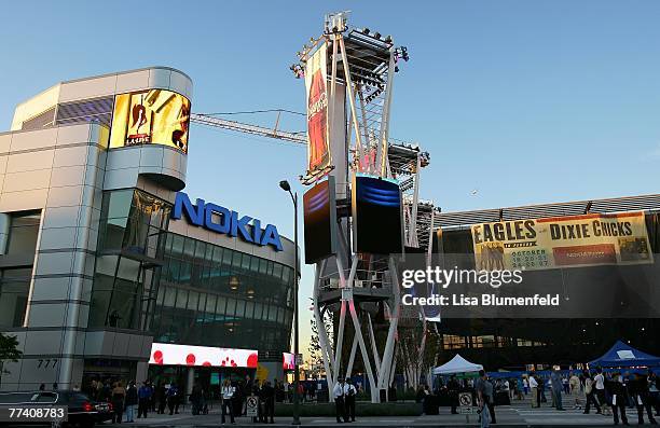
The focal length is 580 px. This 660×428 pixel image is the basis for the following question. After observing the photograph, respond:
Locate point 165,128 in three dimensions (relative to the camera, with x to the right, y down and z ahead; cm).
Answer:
(-1063, -551, 3744)

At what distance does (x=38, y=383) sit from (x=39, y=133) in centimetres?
1559

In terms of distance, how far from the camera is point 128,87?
3819 centimetres

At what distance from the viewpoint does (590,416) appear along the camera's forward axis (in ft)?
80.6

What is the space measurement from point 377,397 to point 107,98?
25.7m

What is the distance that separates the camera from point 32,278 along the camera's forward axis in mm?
35031

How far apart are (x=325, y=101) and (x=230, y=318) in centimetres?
3075

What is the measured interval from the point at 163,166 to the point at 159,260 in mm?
6560

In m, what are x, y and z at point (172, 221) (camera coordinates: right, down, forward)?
(-13.66, 0.65, 50.06)

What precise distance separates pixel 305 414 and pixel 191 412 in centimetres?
952

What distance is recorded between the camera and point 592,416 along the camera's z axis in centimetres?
2453

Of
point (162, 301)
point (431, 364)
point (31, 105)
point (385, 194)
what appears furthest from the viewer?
point (431, 364)

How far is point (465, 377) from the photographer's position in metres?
49.1

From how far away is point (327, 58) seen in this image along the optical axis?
36.6 metres

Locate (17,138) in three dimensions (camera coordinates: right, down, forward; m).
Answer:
(-20.32, -4.91, 37.69)

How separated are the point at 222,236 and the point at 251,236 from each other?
519 cm

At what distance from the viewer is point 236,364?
189 ft

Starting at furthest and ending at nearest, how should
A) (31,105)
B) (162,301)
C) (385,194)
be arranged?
(162,301), (31,105), (385,194)

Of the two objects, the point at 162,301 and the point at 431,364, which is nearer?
the point at 162,301

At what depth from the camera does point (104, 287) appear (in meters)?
35.6

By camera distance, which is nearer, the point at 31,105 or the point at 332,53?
the point at 332,53

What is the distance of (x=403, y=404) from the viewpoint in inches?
1092
